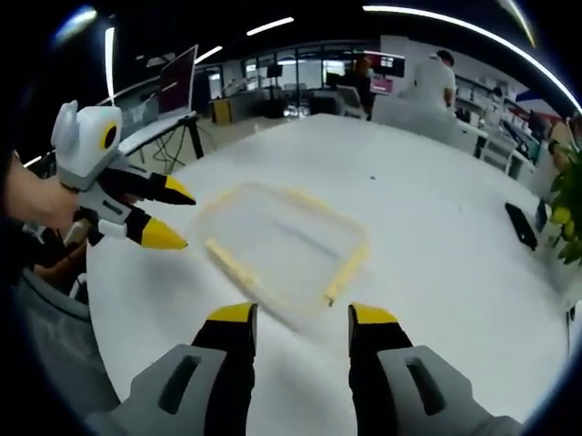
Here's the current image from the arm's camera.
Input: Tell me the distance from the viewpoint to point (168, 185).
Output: Approximately 18.7 centimetres
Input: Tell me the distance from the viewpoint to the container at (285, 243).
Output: Approximately 26.0 centimetres
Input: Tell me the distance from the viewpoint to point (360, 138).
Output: Approximately 60.3 centimetres
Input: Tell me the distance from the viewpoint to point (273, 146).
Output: Approximately 55.8 centimetres
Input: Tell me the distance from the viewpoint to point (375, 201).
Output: Approximately 32.5 centimetres
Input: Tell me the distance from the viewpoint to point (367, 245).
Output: Approximately 25.1 centimetres
